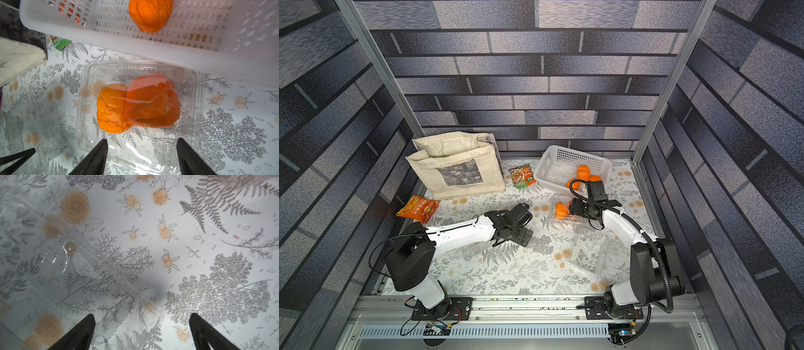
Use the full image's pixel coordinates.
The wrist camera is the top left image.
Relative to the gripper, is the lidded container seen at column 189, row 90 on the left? no
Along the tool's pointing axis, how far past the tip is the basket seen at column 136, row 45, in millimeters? 27 mm
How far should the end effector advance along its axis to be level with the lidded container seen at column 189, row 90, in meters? 0.080 m
